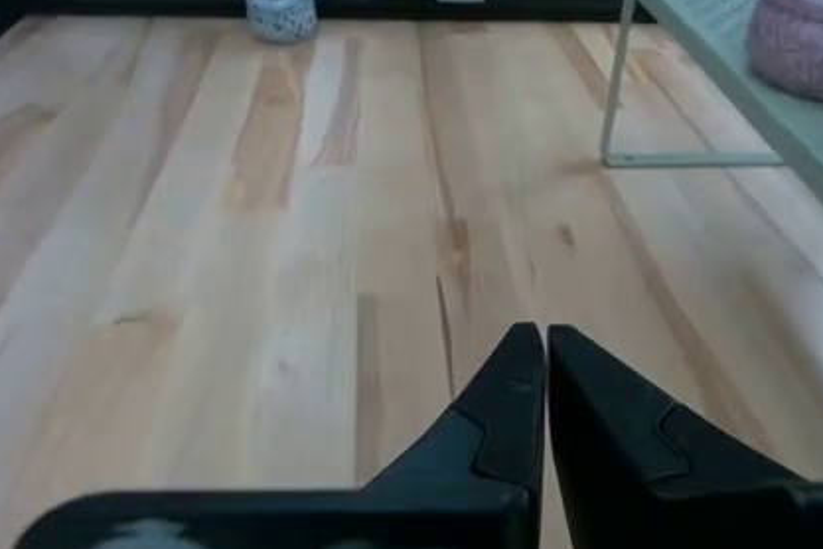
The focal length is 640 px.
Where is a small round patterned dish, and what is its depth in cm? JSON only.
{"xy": [277, 4], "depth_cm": 58.0}
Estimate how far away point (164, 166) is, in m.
0.427
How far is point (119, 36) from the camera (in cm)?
58.2
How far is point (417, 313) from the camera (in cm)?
34.0
